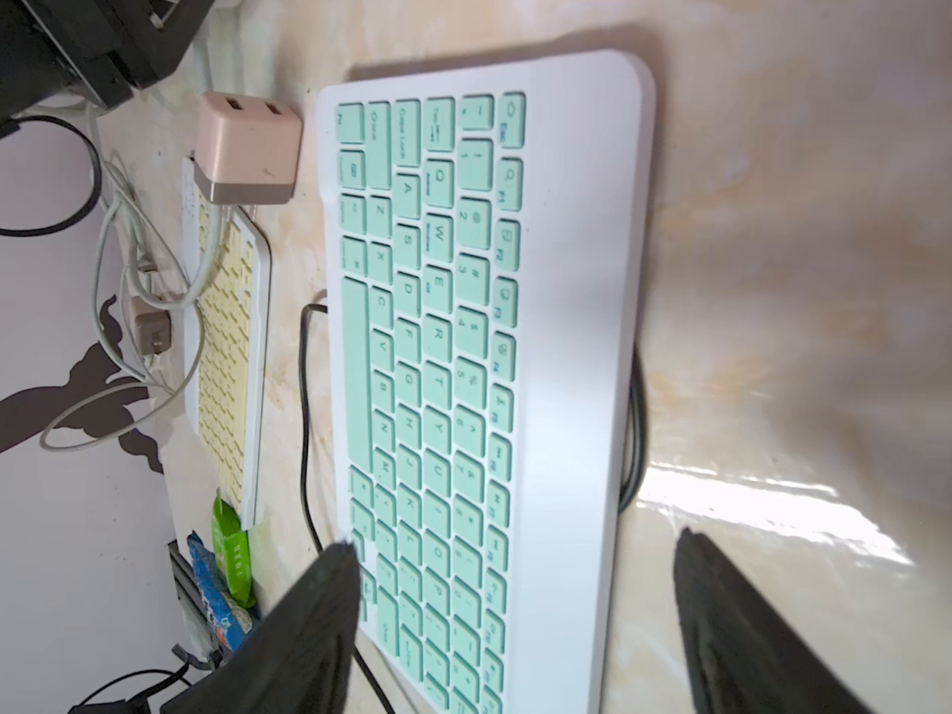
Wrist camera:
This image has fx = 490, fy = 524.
If the pink charger at pixel (x=247, y=153) were nudged away from the picture's centre line, which way would it travel, left or right?
left

Which half of a non-mirrored copy of this photo contains the pink charger at pixel (x=247, y=153), left or right?
left

